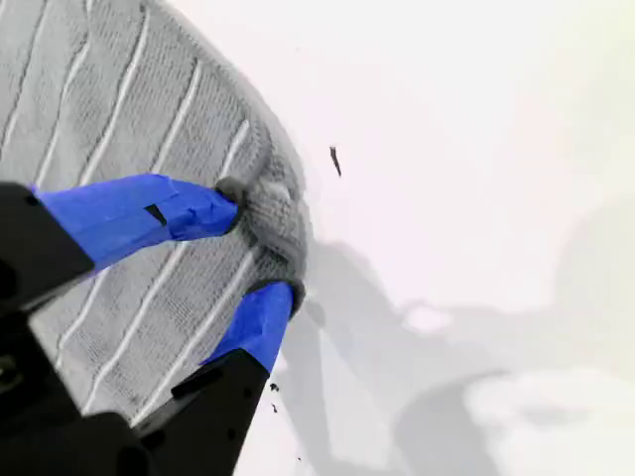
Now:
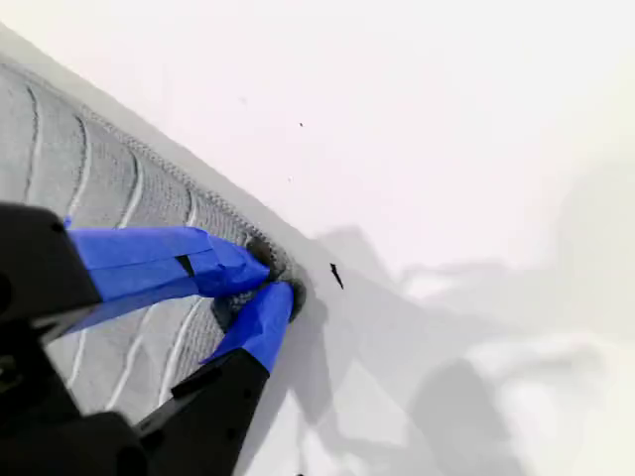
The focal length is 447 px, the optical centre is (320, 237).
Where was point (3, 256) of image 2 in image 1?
on the gripper
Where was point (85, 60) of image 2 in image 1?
out of view
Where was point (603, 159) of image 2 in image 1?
out of view
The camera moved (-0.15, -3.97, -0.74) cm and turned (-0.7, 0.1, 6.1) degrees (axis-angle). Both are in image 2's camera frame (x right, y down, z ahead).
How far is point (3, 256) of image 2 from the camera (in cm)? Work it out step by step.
Match in image 1: it moves with the camera, so can't triangulate
Estimated depth ≈ 6.8 cm
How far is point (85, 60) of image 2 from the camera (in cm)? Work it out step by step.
Match in image 1: out of view, so can't triangulate
Estimated depth ≈ 18.0 cm
